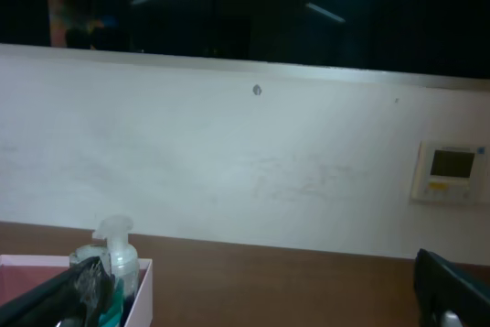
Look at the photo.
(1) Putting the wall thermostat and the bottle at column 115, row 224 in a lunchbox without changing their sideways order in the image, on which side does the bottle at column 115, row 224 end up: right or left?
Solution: Left.
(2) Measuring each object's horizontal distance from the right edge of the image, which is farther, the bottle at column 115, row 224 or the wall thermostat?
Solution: The bottle.
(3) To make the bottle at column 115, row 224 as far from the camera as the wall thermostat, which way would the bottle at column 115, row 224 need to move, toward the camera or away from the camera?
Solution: Away from the camera.
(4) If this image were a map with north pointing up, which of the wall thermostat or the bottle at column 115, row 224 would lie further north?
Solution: The wall thermostat.
